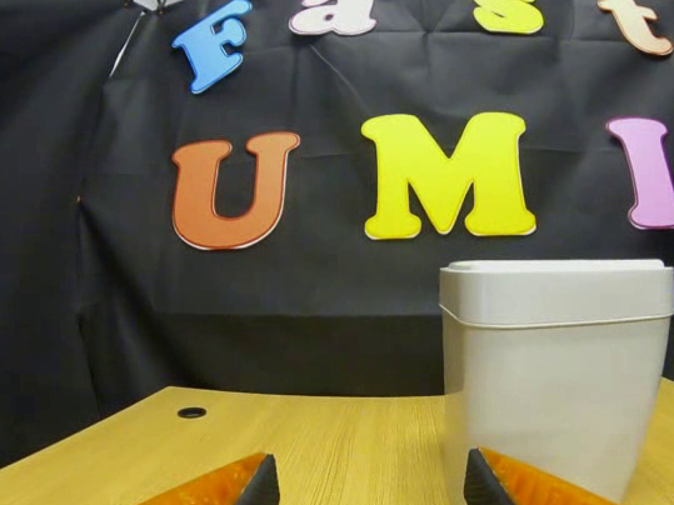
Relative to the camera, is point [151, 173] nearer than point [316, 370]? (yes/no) No.
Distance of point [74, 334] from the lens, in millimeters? 764 millimetres.
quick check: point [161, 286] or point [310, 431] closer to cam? Point [310, 431].
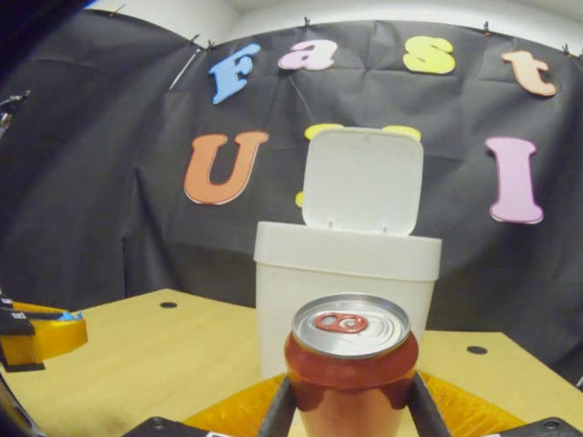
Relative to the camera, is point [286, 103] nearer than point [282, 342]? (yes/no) No.
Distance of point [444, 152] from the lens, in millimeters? 702 millimetres.
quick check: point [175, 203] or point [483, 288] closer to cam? Point [483, 288].
